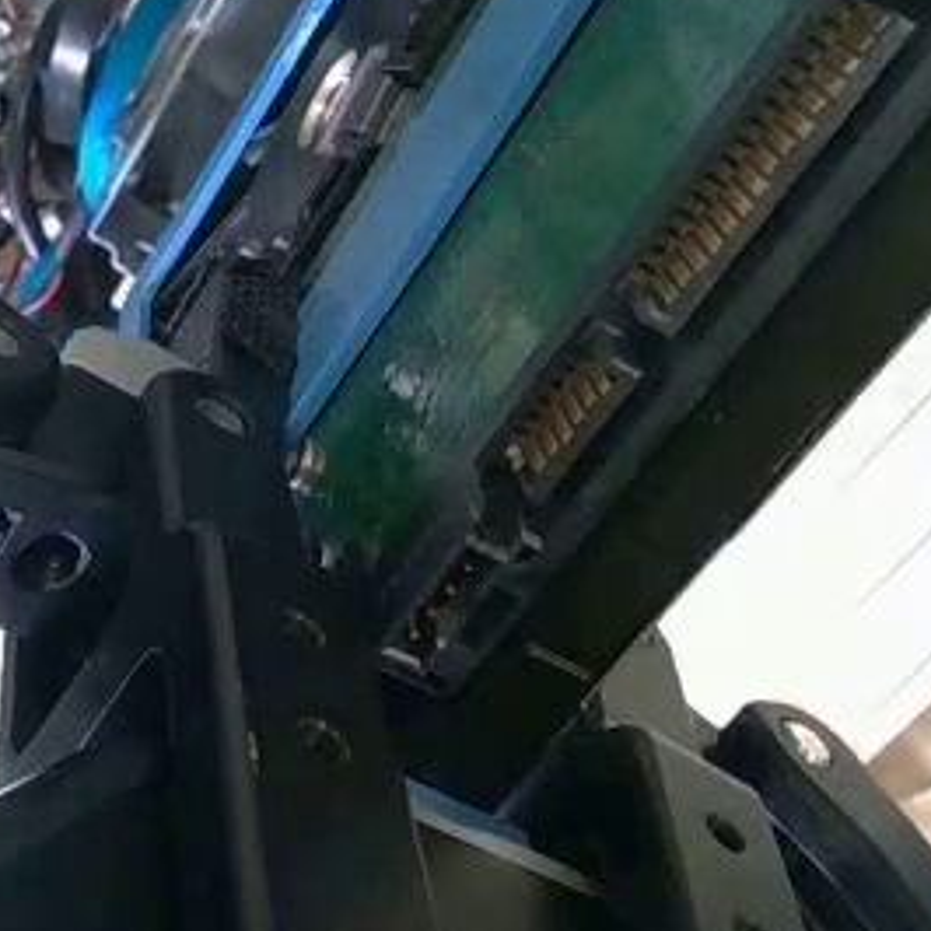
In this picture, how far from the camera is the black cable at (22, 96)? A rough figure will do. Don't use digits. two hundred ninety-four millimetres
